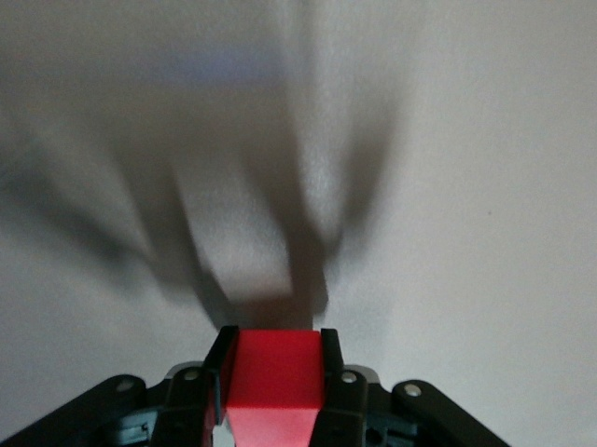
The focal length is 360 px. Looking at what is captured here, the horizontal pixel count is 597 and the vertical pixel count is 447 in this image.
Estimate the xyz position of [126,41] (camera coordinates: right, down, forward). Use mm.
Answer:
(-46, -49, 94)

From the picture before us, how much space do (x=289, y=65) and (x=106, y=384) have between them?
0.361ft

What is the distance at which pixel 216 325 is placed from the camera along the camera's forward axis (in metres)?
0.162

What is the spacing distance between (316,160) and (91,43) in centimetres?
7.0

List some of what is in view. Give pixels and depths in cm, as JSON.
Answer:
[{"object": "bright red cube", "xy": [274, 380], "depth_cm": 12.7}]

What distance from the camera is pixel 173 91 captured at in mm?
102

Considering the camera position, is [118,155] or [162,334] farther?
[162,334]

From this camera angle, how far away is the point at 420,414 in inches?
3.88

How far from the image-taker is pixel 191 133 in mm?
109

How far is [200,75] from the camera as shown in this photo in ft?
0.330

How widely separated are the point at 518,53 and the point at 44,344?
8.22 inches

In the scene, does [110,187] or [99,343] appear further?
[99,343]

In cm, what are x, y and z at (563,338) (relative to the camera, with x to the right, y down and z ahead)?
(14.2, 6.0, 19.4)

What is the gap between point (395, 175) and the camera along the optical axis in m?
0.124

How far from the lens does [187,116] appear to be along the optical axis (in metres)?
0.106

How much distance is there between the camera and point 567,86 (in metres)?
0.111

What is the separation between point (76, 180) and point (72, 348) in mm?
89

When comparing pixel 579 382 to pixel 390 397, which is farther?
pixel 579 382
